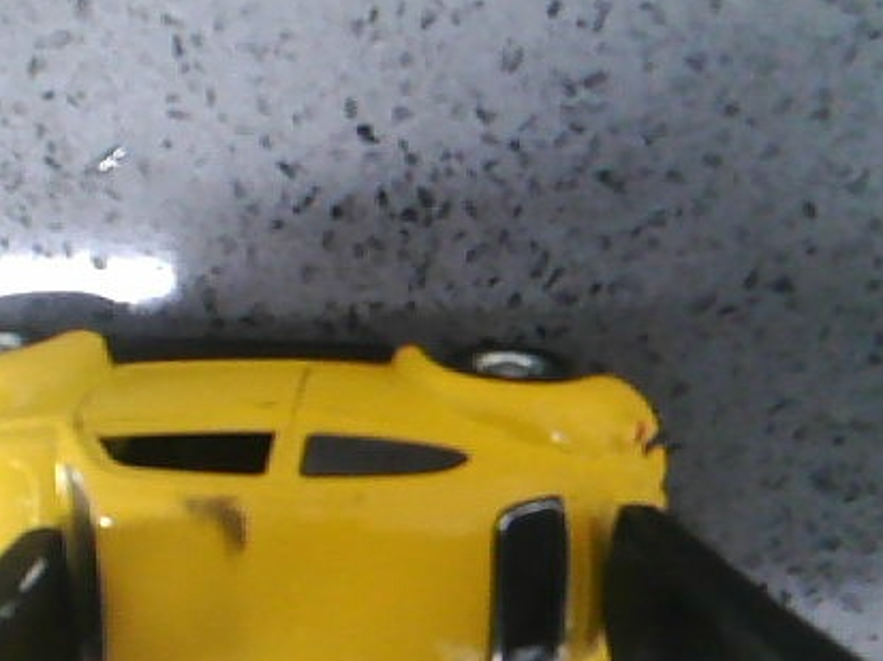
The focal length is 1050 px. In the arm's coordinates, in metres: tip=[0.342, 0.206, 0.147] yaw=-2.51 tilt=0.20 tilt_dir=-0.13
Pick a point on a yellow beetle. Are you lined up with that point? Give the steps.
Yellow beetle: at (343, 555)
Going straight down, the gripper lands at: (360, 600)
Gap right in the image ≈ -0.001 m
Gap up in the image ≈ 0.008 m
Image right, in the arm's axes = (cos(yaw), sin(yaw)) = (cos(-2.51), sin(-2.51)) = (-0.807, -0.590)
Image up, in the arm's axes = (-sin(yaw), cos(yaw)) = (0.590, -0.807)
Move = gap right * image right + gap up * image up = -0.001 * (-0.807, -0.590) + 0.008 * (0.590, -0.807) = (0.006, -0.006) m
Target = tip + move = (0.342, 0.206) + (0.006, -0.006) = (0.348, 0.200) m
Length of the move = sqrt(0.006^2 + (-0.006)^2) = 0.008 m
Lined up (within 0.02 m)? 0.008 < 0.02, so yes
